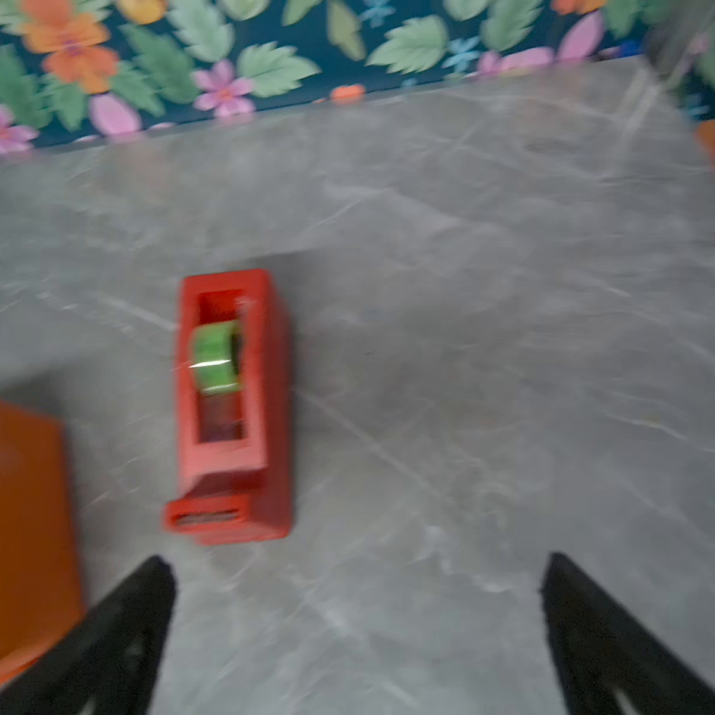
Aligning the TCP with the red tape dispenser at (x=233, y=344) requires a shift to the left.
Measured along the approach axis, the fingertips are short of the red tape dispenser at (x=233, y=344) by 15.2 cm.
